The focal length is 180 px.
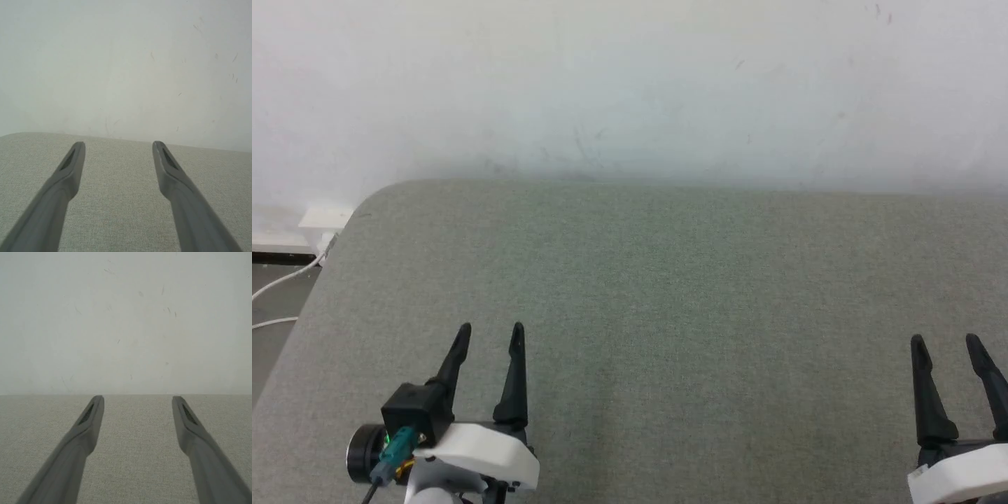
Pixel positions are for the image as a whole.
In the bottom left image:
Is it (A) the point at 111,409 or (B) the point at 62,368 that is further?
(B) the point at 62,368

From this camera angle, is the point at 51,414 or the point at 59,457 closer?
the point at 59,457

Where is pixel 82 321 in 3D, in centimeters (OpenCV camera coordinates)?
(-13.8, -17.9, 56.9)

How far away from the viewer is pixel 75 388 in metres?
0.692

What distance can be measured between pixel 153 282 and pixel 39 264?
33.2 cm

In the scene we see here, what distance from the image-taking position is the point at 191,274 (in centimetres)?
45.8

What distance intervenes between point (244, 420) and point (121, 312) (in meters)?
0.428

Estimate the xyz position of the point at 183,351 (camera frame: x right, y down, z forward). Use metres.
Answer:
(0.182, -0.082, 0.555)

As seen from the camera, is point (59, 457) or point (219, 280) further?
point (219, 280)

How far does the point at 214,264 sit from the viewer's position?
0.438 m

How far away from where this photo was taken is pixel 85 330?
58.1 cm

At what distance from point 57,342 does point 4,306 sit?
0.660ft

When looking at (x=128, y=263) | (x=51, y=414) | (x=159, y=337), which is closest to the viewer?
(x=51, y=414)

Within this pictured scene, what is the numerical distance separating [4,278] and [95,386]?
0.440 metres

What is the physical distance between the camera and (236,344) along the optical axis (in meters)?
0.514

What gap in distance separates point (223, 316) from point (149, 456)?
442mm

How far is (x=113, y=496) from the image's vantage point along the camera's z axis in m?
0.221

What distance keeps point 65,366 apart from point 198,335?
0.469 metres

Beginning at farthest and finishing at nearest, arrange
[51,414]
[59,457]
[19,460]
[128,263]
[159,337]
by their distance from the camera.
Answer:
[159,337]
[128,263]
[51,414]
[19,460]
[59,457]

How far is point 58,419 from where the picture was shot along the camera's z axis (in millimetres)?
390

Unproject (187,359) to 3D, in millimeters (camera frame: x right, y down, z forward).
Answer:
(197, -59, 564)

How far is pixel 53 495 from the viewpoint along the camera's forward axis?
5.7 centimetres

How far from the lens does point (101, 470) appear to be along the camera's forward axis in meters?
0.257
